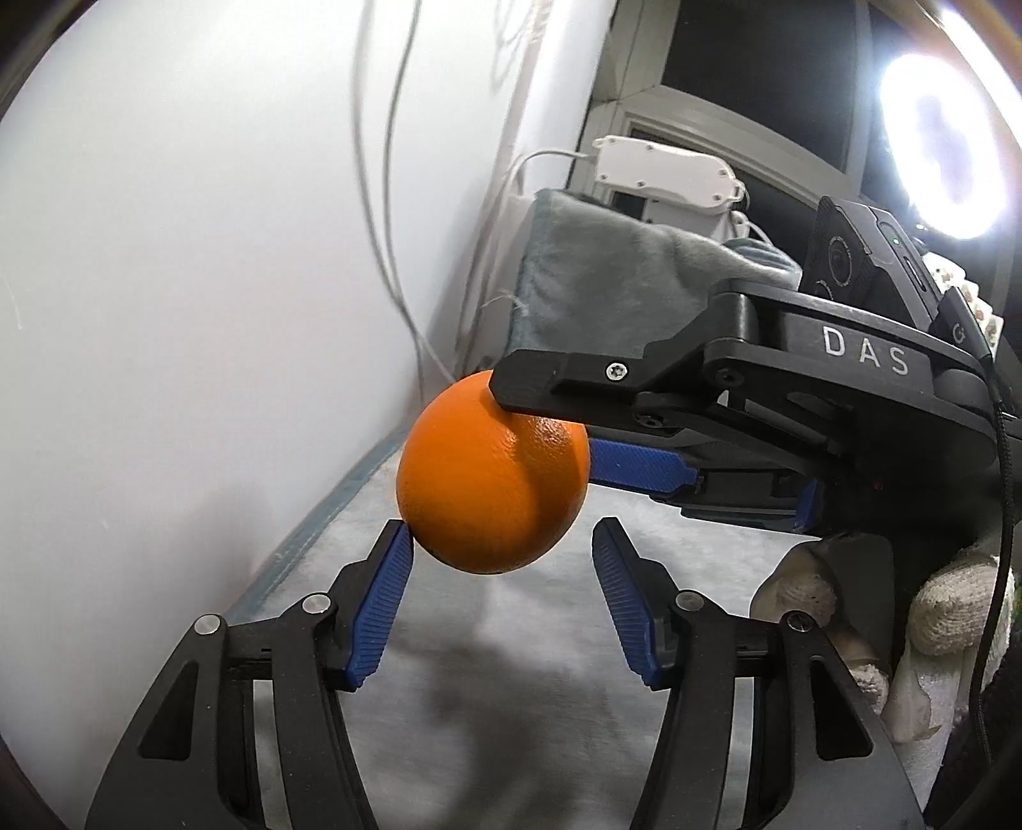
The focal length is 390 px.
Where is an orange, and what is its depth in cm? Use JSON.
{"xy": [491, 485], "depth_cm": 10.8}
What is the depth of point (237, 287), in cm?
11.4
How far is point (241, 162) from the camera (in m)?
0.09
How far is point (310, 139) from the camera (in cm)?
10.9
